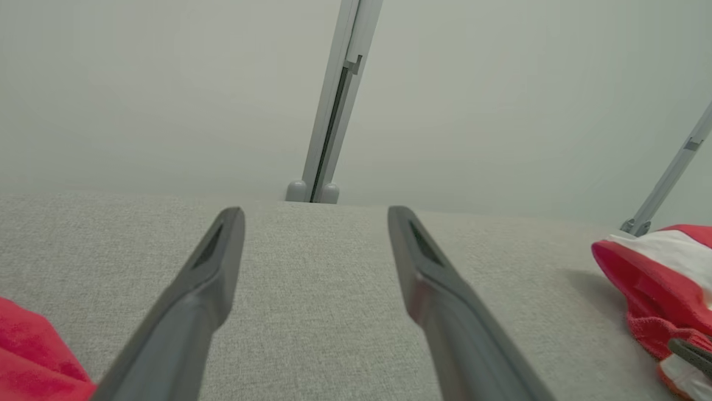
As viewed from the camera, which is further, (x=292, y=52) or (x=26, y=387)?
(x=292, y=52)

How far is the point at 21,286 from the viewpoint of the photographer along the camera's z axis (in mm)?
207

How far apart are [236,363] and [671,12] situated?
1.117 meters

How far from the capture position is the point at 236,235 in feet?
0.306

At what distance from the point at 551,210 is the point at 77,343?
1.098 metres

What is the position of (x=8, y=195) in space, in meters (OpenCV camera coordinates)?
(-0.316, -0.004, 0.295)

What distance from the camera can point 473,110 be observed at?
31.11 inches

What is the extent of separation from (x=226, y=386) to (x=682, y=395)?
1.079 feet

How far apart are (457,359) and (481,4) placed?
2.489 feet

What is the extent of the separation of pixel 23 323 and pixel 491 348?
19.0 centimetres

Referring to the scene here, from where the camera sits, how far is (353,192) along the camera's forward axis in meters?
0.806

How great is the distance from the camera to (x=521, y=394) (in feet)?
0.193

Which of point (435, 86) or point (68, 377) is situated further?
point (435, 86)

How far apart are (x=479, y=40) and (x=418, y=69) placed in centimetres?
13.4

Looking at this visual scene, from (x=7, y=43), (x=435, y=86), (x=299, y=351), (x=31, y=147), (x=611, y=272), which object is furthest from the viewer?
(x=435, y=86)

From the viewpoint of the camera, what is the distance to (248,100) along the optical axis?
629 mm

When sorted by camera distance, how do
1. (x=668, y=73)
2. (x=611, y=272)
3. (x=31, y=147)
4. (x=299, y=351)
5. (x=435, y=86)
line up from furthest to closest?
(x=668, y=73), (x=435, y=86), (x=31, y=147), (x=611, y=272), (x=299, y=351)

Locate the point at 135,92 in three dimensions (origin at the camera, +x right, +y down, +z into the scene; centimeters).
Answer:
(-36.3, -17.8, 55.8)

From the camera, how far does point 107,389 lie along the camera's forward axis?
5.4cm

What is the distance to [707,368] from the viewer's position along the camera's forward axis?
0.836ft

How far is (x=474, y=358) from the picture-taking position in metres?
0.065

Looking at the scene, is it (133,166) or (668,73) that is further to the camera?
(668,73)

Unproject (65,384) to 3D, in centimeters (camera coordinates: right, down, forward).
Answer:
(-12.6, 8.0, 14.4)
